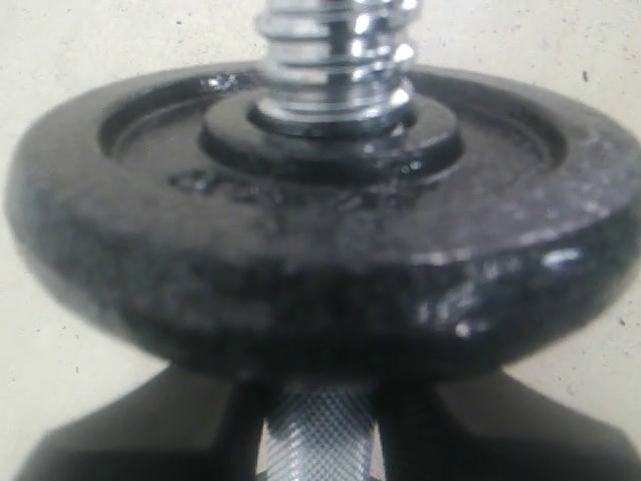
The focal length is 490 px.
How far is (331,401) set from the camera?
9.9 centimetres

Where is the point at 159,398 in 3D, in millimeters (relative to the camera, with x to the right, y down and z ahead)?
(-24, 27, 74)

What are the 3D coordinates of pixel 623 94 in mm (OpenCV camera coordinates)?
(127, -52, 208)

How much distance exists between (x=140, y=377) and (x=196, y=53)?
0.516 ft

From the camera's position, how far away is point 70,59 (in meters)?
0.255

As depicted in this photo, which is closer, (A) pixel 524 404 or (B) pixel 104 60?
(A) pixel 524 404

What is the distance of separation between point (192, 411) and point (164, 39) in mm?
219

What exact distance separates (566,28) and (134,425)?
22.7 centimetres

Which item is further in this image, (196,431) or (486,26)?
(486,26)

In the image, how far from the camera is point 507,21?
0.720 feet

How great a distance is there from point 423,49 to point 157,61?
0.128 meters

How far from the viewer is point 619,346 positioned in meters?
0.202

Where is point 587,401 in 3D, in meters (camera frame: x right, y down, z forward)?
(0.109, 0.075, 0.203)

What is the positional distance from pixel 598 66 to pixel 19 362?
0.979 feet

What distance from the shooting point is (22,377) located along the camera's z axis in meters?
0.242

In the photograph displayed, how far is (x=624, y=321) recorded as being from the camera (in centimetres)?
20.3

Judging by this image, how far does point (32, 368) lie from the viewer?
9.52 inches

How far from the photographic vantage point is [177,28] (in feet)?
0.804

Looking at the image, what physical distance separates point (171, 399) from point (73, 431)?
1.5cm

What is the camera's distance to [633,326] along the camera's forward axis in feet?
0.662
